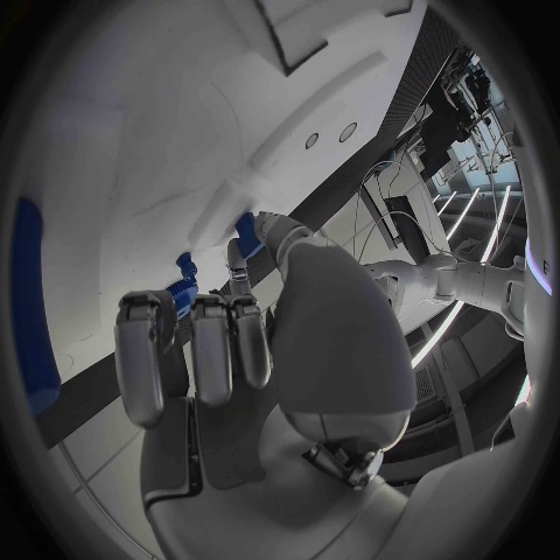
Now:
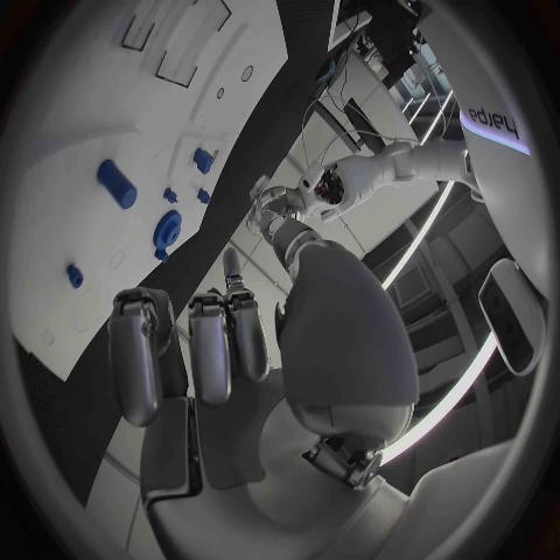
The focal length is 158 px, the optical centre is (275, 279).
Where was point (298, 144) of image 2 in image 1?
[333, 222]
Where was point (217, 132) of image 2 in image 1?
[279, 195]
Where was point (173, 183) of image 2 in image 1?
[196, 252]
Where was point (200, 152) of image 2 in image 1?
[248, 218]
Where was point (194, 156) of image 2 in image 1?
[236, 223]
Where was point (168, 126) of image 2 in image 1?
[209, 152]
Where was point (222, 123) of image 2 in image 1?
[290, 185]
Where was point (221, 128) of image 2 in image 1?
[285, 192]
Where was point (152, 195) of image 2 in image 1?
[156, 260]
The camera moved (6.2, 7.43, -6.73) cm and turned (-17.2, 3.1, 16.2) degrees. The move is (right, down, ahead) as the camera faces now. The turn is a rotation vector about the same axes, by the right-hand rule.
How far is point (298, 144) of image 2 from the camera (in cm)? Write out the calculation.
Same point in image 1: (333, 222)
Lens distortion: too large to triangulate
Depth by eye ~ 121.7 cm
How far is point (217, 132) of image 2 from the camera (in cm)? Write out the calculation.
Same point in image 1: (279, 195)
Lens distortion: too large to triangulate
Depth by eye ~ 20.0 cm
